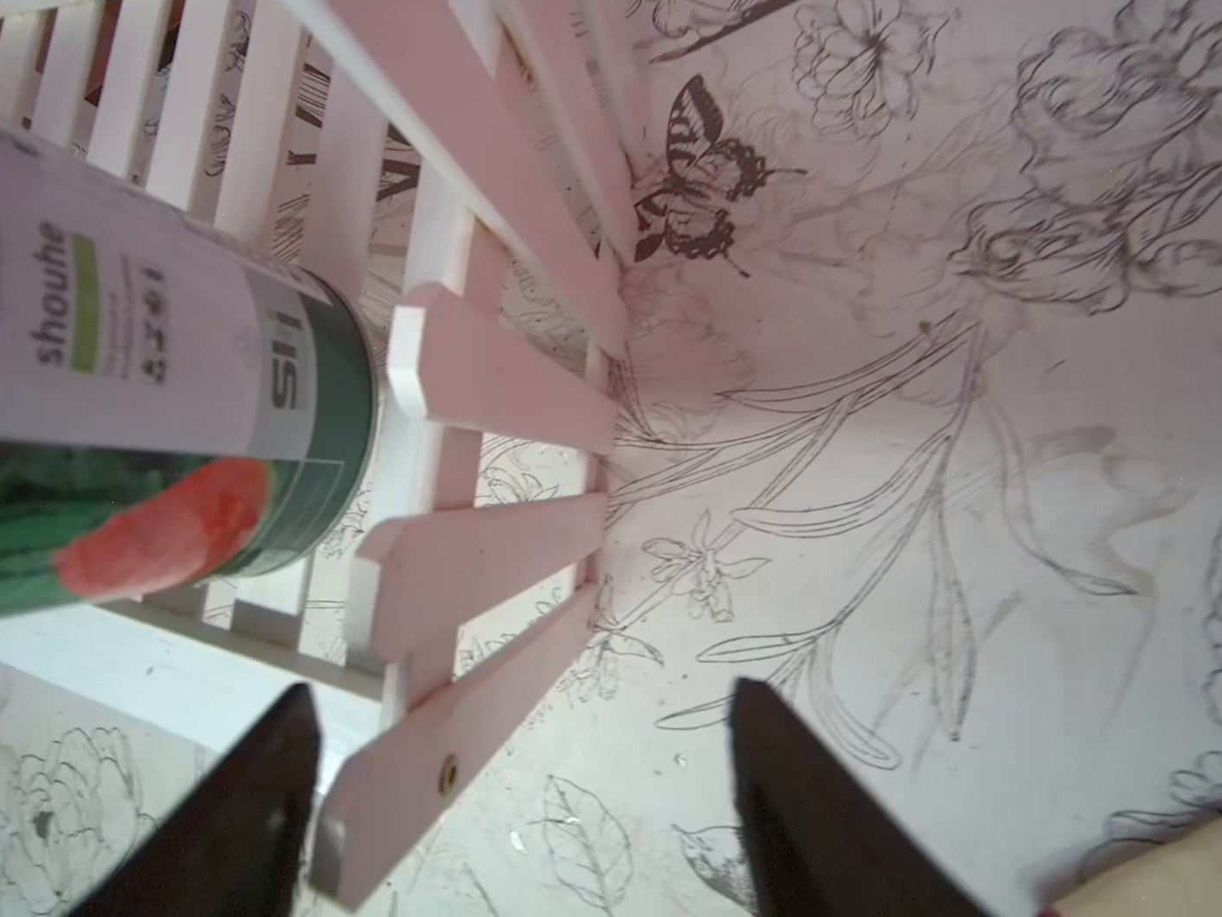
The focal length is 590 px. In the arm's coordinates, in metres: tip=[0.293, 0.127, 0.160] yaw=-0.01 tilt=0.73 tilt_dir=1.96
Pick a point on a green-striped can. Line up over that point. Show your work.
Green-striped can: at (33, 400)
Spot straight below the gripper: (655, 598)
Offset right in the picture ≈ -0.047 m
Offset up in the picture ≈ 0.043 m
Picture right, in the arm's axes = (cos(yaw), sin(yaw)) = (cos(-0.01), sin(-0.01)) = (1.000, -0.010)
Picture up, in the arm's axes = (-sin(yaw), cos(yaw)) = (0.010, 1.000)
Move = offset right × picture right + offset up × picture up = -0.047 × (1.000, -0.010) + 0.043 × (0.010, 1.000) = (-0.047, 0.043) m
Goal = tip + move = (0.293, 0.127) + (-0.047, 0.043) = (0.246, 0.170) m
Length of the move = √((-0.047)² + 0.043²) = 0.064 m
Lined up to begin with (within 0.02 m)? 0.064 ≥ 0.02, so no
